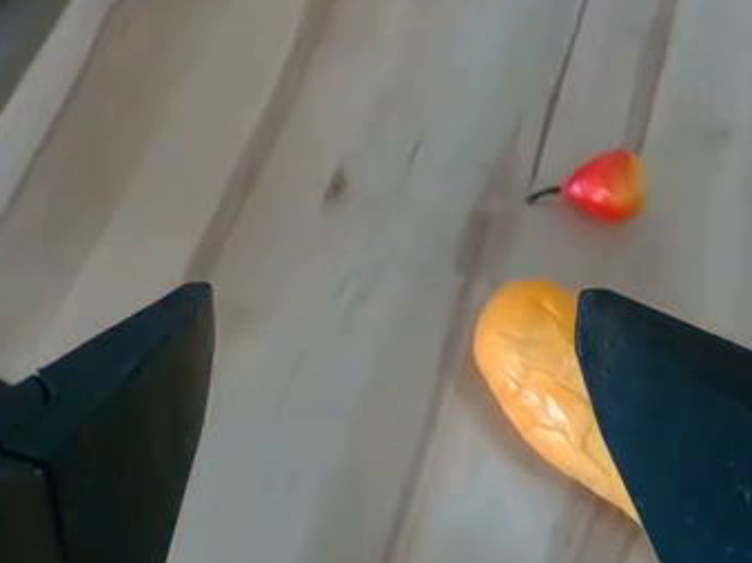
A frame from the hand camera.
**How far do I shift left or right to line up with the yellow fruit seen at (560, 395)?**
Looks like 7 cm to the right.

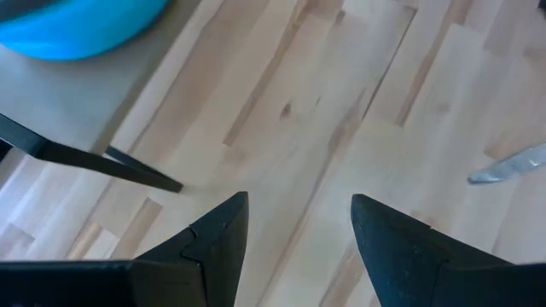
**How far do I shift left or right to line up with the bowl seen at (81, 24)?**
Looks like 11 cm to the left.

